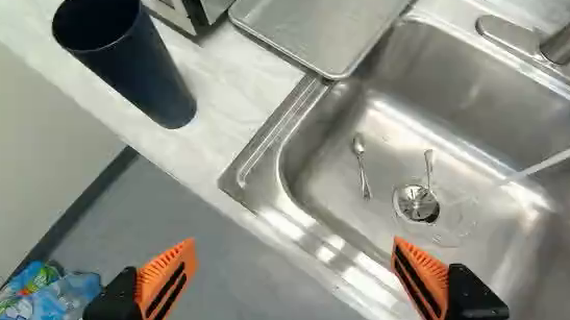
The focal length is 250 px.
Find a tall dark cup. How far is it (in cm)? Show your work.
Pixel: (135, 63)
Opposite edges: (108, 83), (154, 27)
Apparent size = sqrt((154 - 108)^2 + (83 - 27)^2) = 72 px
Real size ≈ 7.8 cm
Distance = focal length * real size / apparent size = 250 * 7.8 / 72 = 27.1 cm
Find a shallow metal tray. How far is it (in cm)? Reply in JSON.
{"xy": [328, 1], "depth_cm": 44.2}
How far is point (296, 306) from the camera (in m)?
1.127
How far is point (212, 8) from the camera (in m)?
0.380
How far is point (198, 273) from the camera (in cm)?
116.9
